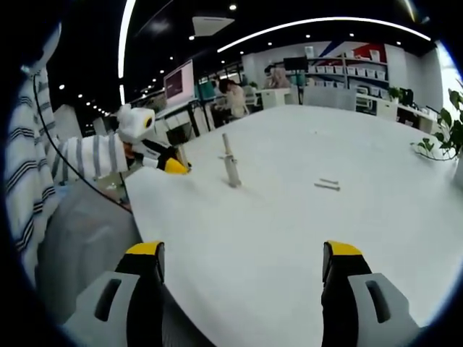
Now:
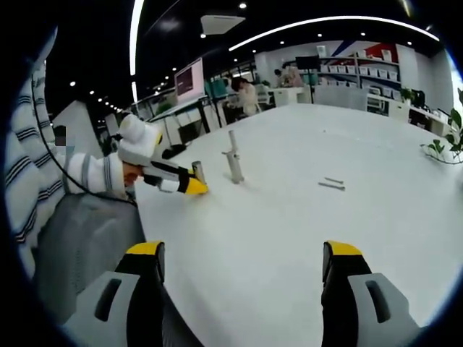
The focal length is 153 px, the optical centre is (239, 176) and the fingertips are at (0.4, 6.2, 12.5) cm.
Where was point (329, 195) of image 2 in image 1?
[324, 196]
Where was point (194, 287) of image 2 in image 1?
[193, 286]
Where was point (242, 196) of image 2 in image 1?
[239, 199]
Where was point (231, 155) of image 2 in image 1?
[229, 159]
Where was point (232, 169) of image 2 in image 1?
[229, 174]
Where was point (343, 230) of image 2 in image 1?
[340, 229]
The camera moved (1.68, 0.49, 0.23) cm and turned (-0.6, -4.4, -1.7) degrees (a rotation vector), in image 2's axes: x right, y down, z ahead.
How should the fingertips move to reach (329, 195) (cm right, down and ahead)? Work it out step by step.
Match in image 1: (324, 196)
Lens distortion: large, but it mostly cancels out here
With the camera's turn undone = (324, 196) rotated by (0.6, 4.4, 1.7) degrees = (339, 198)
Disparity in x = 339 - 329 = 10 px
Pixels from centre = 339 - 239 = 100 px
Depth = (focal length · move right - pixels from centre · move ahead) / disparity = (153 · 1.68 - 100 · 0.23) / 10 = (257.04 - 23) / 10 = 234.04 / 10 = 23.4 cm
Right of the camera ≈ 15.7 cm
Down from the camera ≈ 3.4 cm
Offset = (right, down, depth) - fingertips = (15.7, 3.4, 23.4) - (0.4, 6.2, 12.5) = (15.3, -2.8, 10.9) cm
Would the fingertips close on that exact spot? no
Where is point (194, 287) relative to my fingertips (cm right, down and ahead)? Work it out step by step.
Match in image 1: (193, 286)
Lens distortion: too large to triangulate
Estimated depth ≈ 14.5 cm
Right of the camera ≈ -5.5 cm
Down from the camera ≈ 13.6 cm
Offset = (right, down, depth) - fingertips = (-5.5, 13.6, 14.5) - (0.4, 6.2, 12.5) = (-5.9, 7.4, 2.0) cm
Would the fingertips close on that exact spot? no
